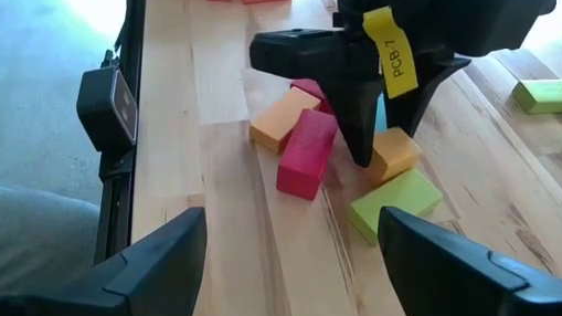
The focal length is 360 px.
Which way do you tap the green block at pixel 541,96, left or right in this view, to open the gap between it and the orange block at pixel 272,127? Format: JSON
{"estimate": "right"}

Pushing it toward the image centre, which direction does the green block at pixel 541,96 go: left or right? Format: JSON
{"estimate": "left"}

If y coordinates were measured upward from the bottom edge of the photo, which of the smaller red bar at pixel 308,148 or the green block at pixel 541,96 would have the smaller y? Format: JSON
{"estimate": "the smaller red bar"}

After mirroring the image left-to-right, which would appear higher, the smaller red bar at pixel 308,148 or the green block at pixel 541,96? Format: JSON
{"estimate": "the green block"}

